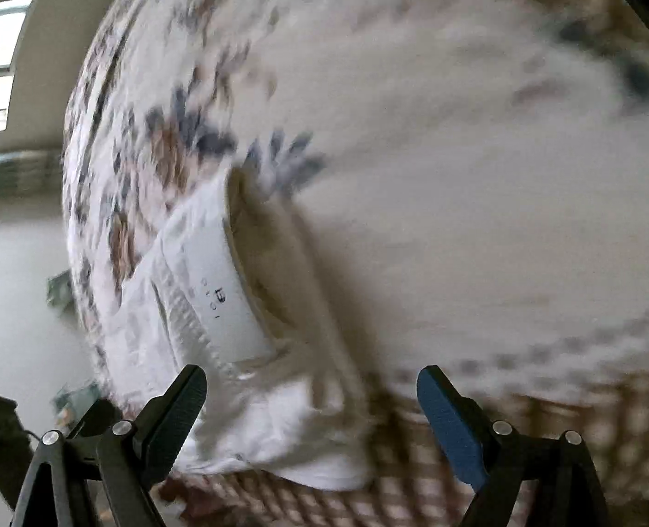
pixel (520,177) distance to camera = 0.106 meters
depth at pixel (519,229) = 0.109 meters
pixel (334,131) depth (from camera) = 0.157 meters
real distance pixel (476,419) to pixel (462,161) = 0.112 meters
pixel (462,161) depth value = 0.120 meters
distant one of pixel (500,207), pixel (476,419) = pixel (500,207)
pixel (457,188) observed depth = 0.123 meters
